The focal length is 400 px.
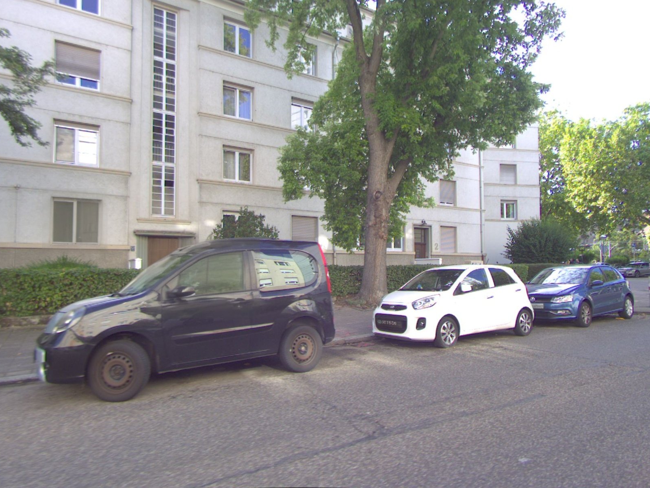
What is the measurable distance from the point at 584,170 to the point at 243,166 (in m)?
36.1

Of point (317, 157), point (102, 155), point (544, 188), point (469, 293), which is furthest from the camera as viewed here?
point (544, 188)

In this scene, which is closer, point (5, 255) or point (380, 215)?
point (380, 215)

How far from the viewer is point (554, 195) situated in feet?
179

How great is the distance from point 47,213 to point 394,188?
13.1 metres

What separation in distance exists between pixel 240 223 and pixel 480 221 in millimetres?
19442

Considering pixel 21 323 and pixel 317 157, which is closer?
pixel 21 323

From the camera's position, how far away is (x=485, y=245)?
3521 cm

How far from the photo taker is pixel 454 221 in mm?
27658

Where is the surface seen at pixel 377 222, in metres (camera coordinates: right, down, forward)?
(1.61, -0.64, 12.54)

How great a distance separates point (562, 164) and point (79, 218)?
50.1 m

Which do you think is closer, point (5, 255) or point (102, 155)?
point (5, 255)

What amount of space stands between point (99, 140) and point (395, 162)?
1176 centimetres

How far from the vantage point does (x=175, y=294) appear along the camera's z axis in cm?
458

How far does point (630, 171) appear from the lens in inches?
1563

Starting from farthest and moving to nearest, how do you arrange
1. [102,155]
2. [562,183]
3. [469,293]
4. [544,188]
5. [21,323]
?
[544,188]
[562,183]
[102,155]
[21,323]
[469,293]

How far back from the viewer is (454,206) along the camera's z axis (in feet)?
90.8

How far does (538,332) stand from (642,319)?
11.6ft

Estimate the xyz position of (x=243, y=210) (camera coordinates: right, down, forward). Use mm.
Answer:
(-3338, -1303, 16189)

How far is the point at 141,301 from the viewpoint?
4437 mm

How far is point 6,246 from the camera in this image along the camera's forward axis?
13.9m

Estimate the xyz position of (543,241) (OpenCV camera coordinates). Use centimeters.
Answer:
(1383, -16, 2624)

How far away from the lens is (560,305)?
9601 mm
